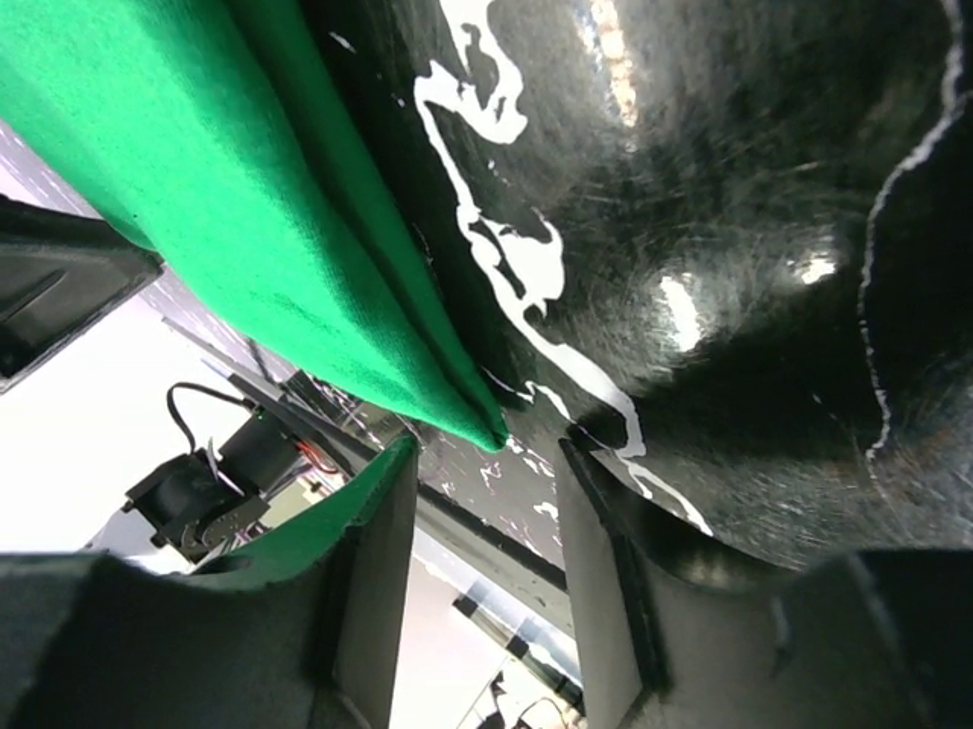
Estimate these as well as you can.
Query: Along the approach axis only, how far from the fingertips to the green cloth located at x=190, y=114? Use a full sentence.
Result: Only counting the approach direction, the green cloth located at x=190, y=114 is forward of the fingertip plane by 0.6 centimetres.
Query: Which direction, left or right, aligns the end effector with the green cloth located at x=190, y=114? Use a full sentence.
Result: To bring the tool in line with the green cloth located at x=190, y=114, nudge it left.
